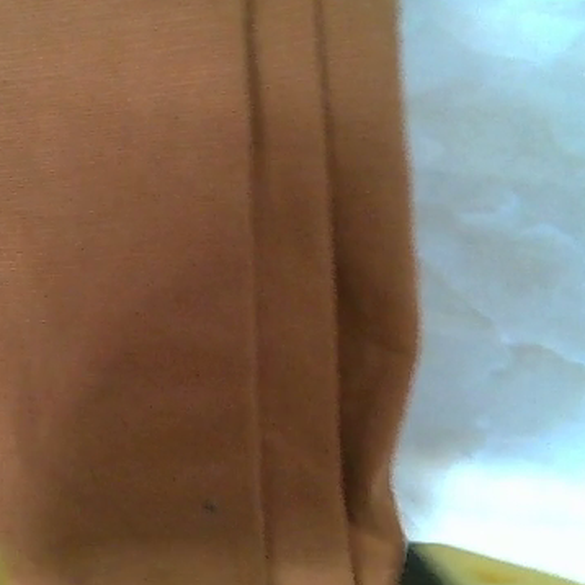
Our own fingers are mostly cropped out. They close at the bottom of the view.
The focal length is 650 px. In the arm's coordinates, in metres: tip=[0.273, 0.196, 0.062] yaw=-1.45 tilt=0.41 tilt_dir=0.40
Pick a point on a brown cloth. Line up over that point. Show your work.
Brown cloth: pixel (44, 252)
Going straight down, the gripper lands at: (227, 484)
Gap right in the image ~ -0.040 m
Gap up in the image ~ 0.050 m
Image right, in the arm's axes = (cos(yaw), sin(yaw)) = (cos(-1.45), sin(-1.45)) = (0.121, -0.993)
Image up, in the arm's axes = (-sin(yaw), cos(yaw)) = (0.993, 0.121)
Move = gap right * image right + gap up * image up = -0.040 * (0.121, -0.993) + 0.050 * (0.993, 0.121) = (0.045, 0.046) m
Target = tip + move = (0.273, 0.196) + (0.045, 0.046) = (0.318, 0.242) m
Length of the move = sqrt(0.045**2 + 0.046**2) = 0.064 m
Lined up already (within 0.02 m)? 0.064 >= 0.02, so no
